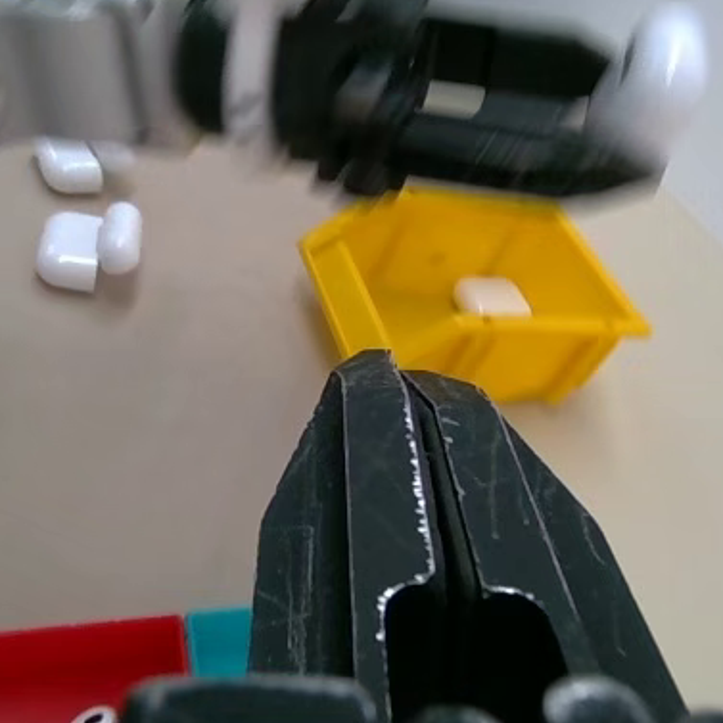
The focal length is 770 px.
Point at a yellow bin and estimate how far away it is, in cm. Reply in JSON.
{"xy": [388, 261], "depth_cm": 46.7}
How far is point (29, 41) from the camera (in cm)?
22.6
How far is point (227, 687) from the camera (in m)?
0.045
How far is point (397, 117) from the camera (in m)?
0.211
